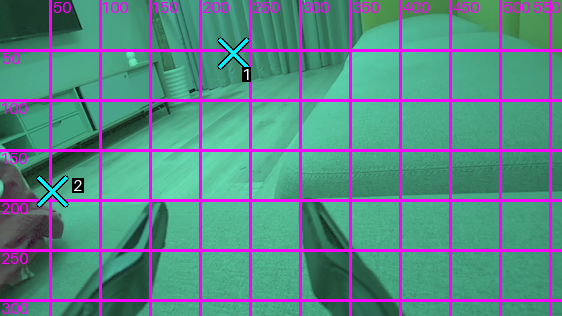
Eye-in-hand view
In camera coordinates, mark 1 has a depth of 3.78 m.
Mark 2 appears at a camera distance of 1.69 m.
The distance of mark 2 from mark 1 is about 2.60 m.
